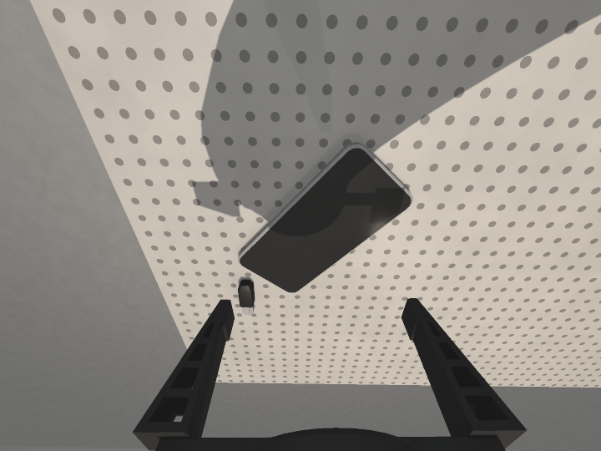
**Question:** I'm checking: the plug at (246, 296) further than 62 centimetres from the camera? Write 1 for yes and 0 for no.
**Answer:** 0

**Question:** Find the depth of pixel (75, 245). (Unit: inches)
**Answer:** 55.9 inches

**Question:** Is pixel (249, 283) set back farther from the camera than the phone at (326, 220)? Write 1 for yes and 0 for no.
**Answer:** 1

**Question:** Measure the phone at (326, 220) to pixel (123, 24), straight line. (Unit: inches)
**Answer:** 6.9 inches

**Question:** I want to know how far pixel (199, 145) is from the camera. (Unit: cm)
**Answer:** 18.2 centimetres

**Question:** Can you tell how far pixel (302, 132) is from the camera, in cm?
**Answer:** 17.6 centimetres

